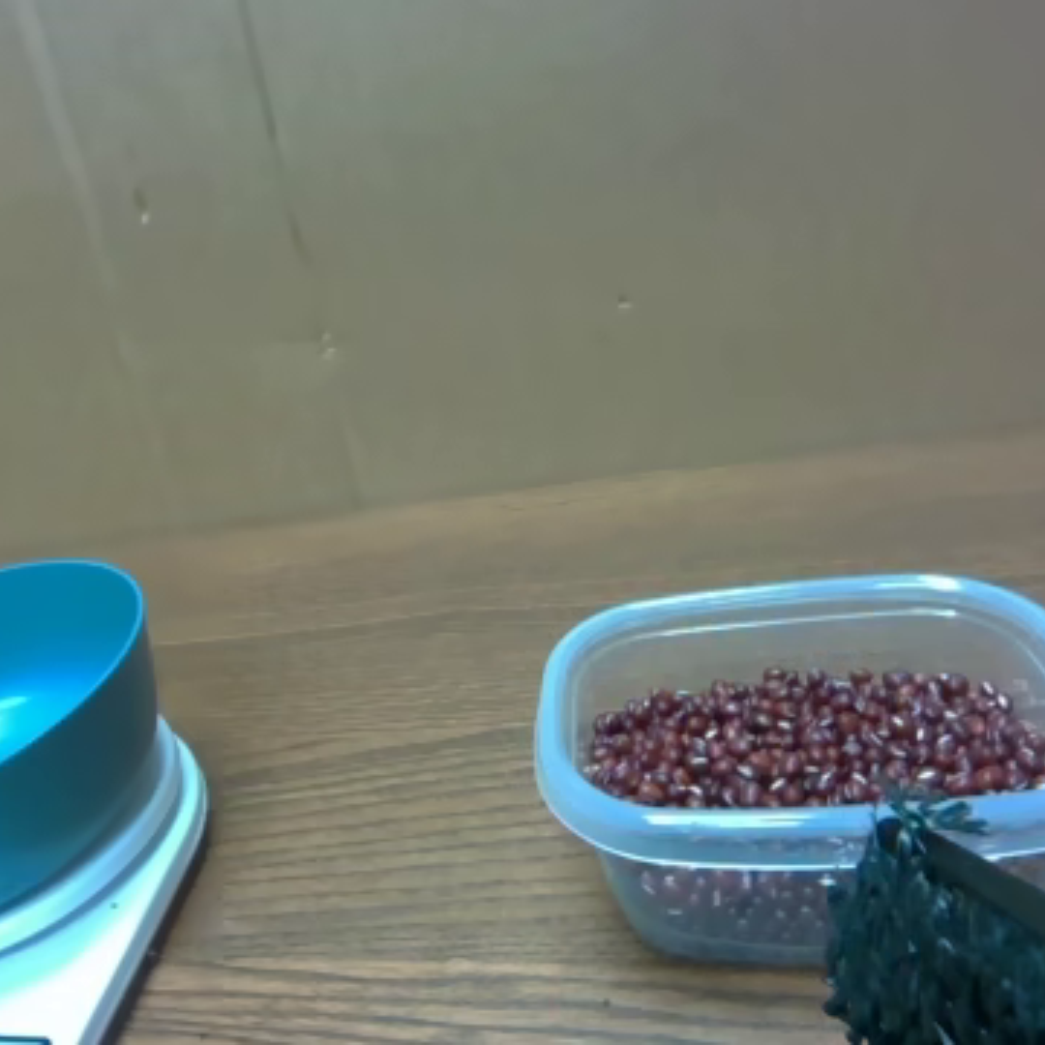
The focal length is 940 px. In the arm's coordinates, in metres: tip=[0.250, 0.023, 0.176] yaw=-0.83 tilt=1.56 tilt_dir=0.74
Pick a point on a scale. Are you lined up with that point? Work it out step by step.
Scale: at (33, 973)
Going straight down, the gripper lands: below the picture
Offset right in the picture ~ -0.159 m
Offset up in the picture ~ 0.144 m
Picture right, in the arm's axes = (cos(yaw), sin(yaw)) = (cos(-0.83), sin(-0.83)) = (0.675, -0.738)
Picture up, in the arm's axes = (-sin(yaw), cos(yaw)) = (0.738, 0.675)
Move = offset right * picture right + offset up * picture up = -0.159 * (0.675, -0.738) + 0.144 * (0.738, 0.675) = (-0.001, 0.215) m
New position = tip + move = (0.250, 0.023) + (-0.001, 0.215) = (0.249, 0.238) m
Distance to move = sqrt((-0.001)**2 + 0.215**2) = 0.215 m
Lined up (within 0.02 m)? 0.215 >= 0.02, so no
